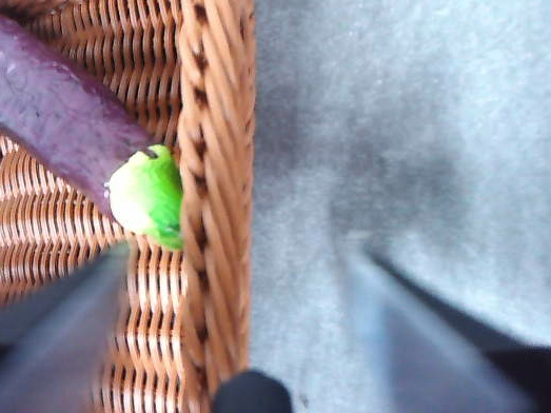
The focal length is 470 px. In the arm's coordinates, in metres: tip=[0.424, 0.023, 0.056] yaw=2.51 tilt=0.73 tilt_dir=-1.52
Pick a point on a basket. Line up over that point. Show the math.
Basket: pixel (216, 118)
Going straight down, the gripper lands at: (246, 250)
Error right in the picture ≈ 0.010 m (measured in the arm's xy plane; from this camera angle, the point appears left of the landing spot)
Error up in the picture ≈ 0.031 m
Picture right, in the arm's axes = (cos(yaw), sin(yaw)) = (cos(2.51), sin(2.51)) = (-0.807, 0.590)
Picture up, in the arm's axes = (-sin(yaw), cos(yaw)) = (-0.590, -0.807)
Move = error right × picture right + error up × picture up = 0.010 × (-0.807, 0.590) + 0.031 × (-0.590, -0.807) = (-0.026, -0.019) m
New position = tip + move = (0.424, 0.023) + (-0.026, -0.019) = (0.398, 0.004) m
Distance to move = √((-0.026)² + (-0.019)²) = 0.032 m
Lined up before the move (within 0.02 m)? 0.032 ≥ 0.02, so no
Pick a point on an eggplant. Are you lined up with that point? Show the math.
Eggplant: pixel (27, 107)
Going straight down, the gripper lands at: (246, 250)
Error right in the picture ≈ -0.074 m
Error up in the picture ≈ 0.047 m
Picture right, in the arm's axes = (cos(yaw), sin(yaw)) = (cos(2.51), sin(2.51)) = (-0.807, 0.590)
Picture up, in the arm's axes = (-sin(yaw), cos(yaw)) = (-0.590, -0.807)
Move = error right × picture right + error up × picture up = -0.074 × (-0.807, 0.590) + 0.047 × (-0.590, -0.807) = (0.032, -0.082) m
New position = tip + move = (0.424, 0.023) + (0.032, -0.082) = (0.456, -0.059) m
Distance to move = √(0.032² + (-0.082)²) = 0.088 m
Lined up (within 0.02 m)? 0.088 ≥ 0.02, so no
